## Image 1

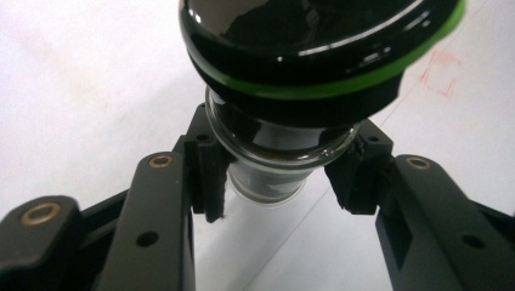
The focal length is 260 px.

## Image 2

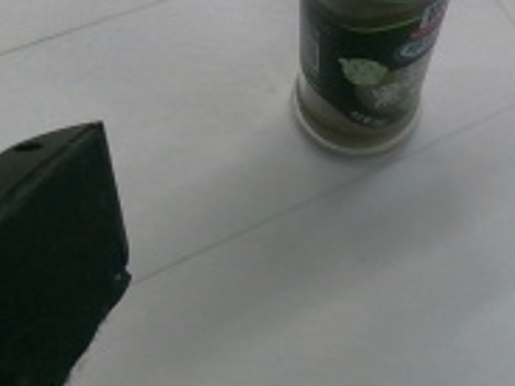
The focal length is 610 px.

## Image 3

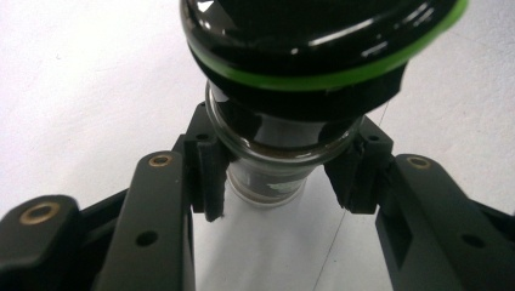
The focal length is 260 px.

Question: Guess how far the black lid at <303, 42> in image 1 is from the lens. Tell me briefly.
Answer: About 1.9 inches.

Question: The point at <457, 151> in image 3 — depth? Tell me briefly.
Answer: The point at <457, 151> in image 3 sits about 5.9 inches away.

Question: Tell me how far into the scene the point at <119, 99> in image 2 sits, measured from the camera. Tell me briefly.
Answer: Roughly 8.2 inches from the viewpoint.

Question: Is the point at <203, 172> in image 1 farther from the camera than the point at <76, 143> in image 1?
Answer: No

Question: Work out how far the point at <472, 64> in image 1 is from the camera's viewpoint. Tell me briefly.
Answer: Roughly 9.1 inches.

